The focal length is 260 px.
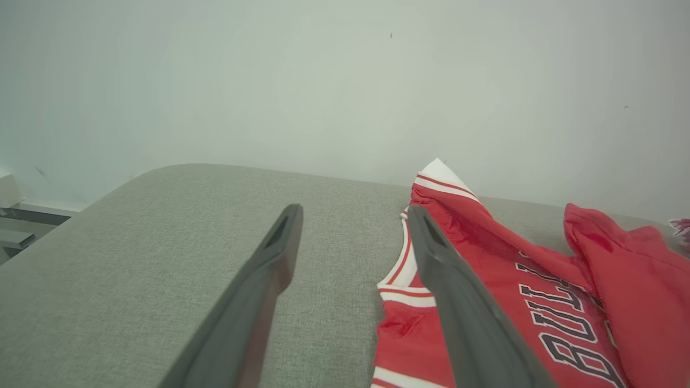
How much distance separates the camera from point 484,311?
0.065 meters

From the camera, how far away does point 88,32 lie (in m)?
0.499

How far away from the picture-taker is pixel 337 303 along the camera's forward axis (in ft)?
0.742

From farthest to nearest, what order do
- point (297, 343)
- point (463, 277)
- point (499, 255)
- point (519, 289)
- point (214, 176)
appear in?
point (214, 176) → point (499, 255) → point (519, 289) → point (297, 343) → point (463, 277)

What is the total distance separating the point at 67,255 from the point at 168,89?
448mm

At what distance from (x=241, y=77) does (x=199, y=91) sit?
0.103 meters

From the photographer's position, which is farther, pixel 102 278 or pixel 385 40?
pixel 385 40

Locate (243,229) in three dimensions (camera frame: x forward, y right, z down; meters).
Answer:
(0.295, -0.117, 0.028)

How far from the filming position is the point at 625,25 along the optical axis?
0.486 meters

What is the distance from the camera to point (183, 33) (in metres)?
0.505

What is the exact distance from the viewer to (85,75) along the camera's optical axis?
0.536m

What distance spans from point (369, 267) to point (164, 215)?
0.828 feet

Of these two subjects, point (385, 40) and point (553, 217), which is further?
point (385, 40)

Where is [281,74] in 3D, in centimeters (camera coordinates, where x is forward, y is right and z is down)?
(54.0, -13.6, -27.5)

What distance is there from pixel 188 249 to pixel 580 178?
85.7cm

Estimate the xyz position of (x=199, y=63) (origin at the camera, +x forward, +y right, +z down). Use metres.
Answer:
(0.530, -0.308, -0.297)

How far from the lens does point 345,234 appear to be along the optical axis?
1.004 feet

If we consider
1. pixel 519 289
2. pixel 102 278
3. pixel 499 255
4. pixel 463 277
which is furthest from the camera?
pixel 499 255

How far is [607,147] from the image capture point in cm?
60.2

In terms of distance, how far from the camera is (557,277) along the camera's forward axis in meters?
0.280

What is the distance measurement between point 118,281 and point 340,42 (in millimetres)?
528

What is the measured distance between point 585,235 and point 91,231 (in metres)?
0.562

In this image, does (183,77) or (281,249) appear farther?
(183,77)
